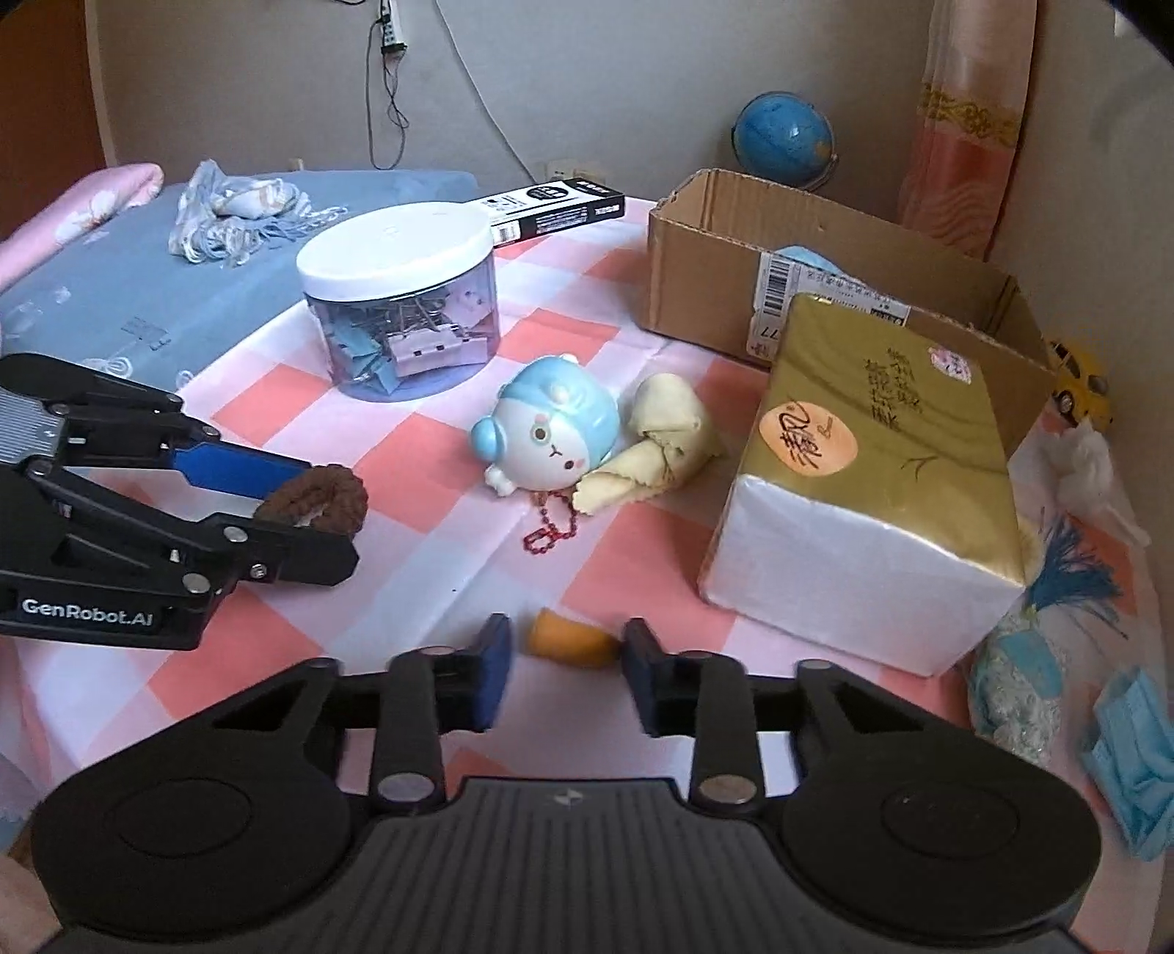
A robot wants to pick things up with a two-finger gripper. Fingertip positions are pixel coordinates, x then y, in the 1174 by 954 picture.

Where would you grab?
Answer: [[485, 496], [630, 379]]

